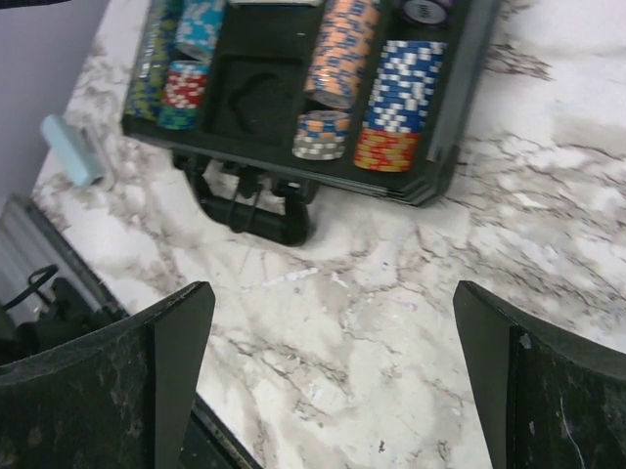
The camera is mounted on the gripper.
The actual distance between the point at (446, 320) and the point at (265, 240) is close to 18 centimetres.
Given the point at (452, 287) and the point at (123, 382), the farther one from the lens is the point at (452, 287).
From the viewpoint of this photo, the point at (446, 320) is 29 centimetres away.
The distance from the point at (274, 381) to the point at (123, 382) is 29 centimetres.
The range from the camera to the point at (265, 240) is 39 centimetres.
